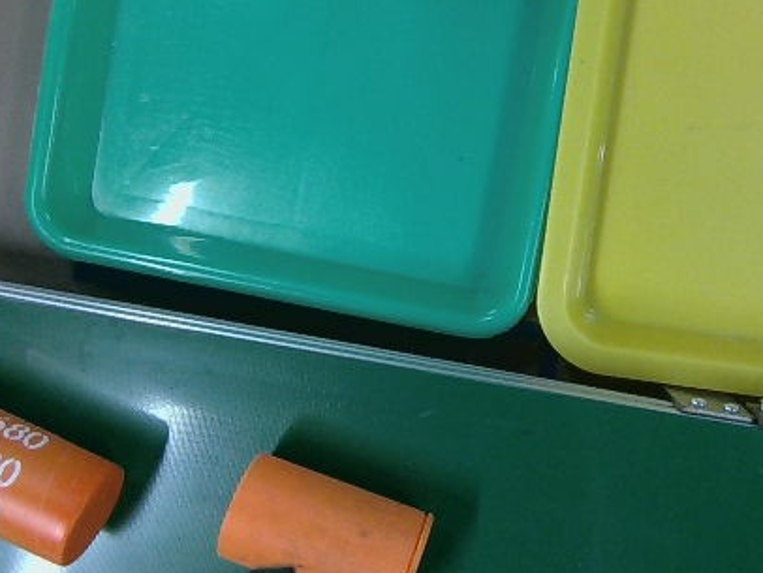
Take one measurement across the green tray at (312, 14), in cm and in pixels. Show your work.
Real size: about 24.5 cm
Opposite edges: (54, 6), (562, 80)
Apparent size = sqrt((562 - 54)^2 + (80 - 6)^2) = 513 px
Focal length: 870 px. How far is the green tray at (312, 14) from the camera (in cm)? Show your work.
Depth = focal length * real size / apparent size = 870 * 24.5 / 513 = 41.5 cm
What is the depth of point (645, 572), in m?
0.387
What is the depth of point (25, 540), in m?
0.360
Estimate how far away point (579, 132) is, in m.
0.412
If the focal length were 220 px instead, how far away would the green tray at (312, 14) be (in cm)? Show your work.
Depth = focal length * real size / apparent size = 220 * 24.5 / 513 = 10.5 cm
